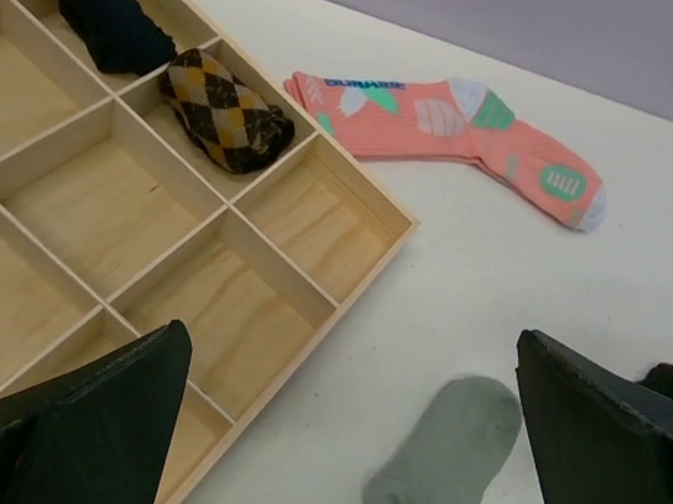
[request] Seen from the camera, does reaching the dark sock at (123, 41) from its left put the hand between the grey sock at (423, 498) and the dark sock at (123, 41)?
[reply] no
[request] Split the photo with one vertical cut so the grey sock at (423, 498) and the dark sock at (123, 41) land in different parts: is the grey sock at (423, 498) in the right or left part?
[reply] right
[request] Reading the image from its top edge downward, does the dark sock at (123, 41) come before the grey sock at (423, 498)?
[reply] yes
